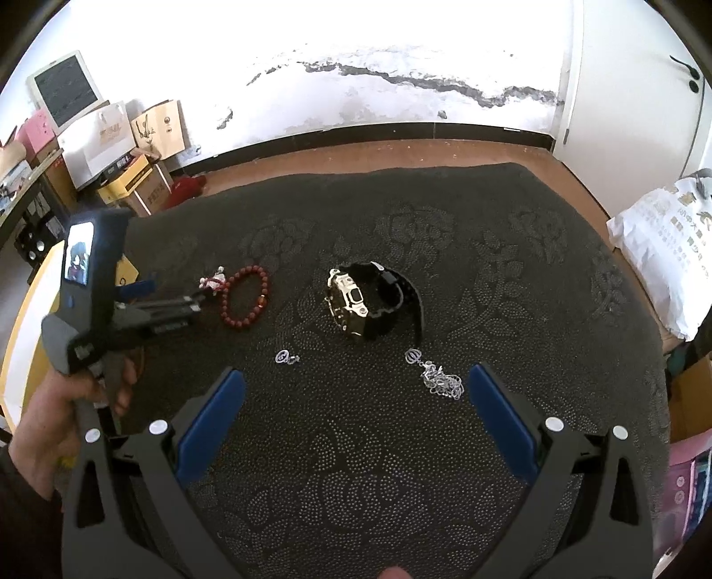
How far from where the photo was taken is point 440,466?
6.09 inches

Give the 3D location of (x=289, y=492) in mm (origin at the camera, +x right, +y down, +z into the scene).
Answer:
(-49, 143, 153)

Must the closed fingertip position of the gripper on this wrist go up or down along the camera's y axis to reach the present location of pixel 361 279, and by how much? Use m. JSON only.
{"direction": "up", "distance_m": 0.047}

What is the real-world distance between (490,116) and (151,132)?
1.905 meters

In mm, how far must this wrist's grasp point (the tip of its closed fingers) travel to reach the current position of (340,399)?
78

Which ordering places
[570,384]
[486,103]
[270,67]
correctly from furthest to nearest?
[486,103], [270,67], [570,384]

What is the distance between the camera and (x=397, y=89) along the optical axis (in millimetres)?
1109

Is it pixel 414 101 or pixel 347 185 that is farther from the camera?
pixel 414 101

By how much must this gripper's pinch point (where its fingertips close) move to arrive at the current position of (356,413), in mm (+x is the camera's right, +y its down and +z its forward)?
(-2, 52, 56)

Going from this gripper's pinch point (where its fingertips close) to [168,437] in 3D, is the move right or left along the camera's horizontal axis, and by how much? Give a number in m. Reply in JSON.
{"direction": "left", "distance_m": 0.058}

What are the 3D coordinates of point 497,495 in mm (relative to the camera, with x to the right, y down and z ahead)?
(99, 143, 133)

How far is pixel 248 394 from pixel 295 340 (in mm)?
61

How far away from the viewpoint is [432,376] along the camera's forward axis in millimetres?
192

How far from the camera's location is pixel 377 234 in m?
0.288

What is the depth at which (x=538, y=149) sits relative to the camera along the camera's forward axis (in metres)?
1.255

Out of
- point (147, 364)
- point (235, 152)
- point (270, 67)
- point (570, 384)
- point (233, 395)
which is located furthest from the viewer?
point (235, 152)

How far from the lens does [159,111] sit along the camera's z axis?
0.933 metres

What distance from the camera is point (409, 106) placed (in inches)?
46.54

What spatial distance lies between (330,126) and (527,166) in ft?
3.568

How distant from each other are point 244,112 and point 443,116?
108.6 cm

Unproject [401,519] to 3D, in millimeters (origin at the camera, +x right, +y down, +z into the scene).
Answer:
(30, 153, 135)

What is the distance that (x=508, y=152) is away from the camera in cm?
121.8

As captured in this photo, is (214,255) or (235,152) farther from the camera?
(235,152)

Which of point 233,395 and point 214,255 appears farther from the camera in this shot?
point 214,255

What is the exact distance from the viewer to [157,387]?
206mm

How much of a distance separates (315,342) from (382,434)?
0.302 ft

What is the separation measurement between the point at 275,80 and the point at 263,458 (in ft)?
5.002
